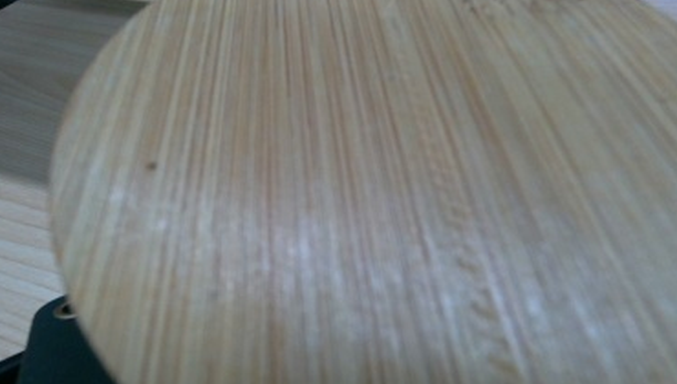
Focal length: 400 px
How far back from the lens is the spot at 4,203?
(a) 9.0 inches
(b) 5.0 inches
(a) 9.0 inches

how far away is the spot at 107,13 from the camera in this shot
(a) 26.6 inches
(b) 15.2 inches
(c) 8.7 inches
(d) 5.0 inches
(b) 15.2 inches

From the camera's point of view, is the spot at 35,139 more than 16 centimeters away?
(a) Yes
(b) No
(a) Yes

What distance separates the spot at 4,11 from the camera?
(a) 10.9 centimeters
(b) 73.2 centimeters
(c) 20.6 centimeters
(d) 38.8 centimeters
(d) 38.8 centimeters

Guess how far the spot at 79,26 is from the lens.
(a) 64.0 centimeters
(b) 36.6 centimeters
(b) 36.6 centimeters

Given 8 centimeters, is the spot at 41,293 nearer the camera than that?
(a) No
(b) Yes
(a) No

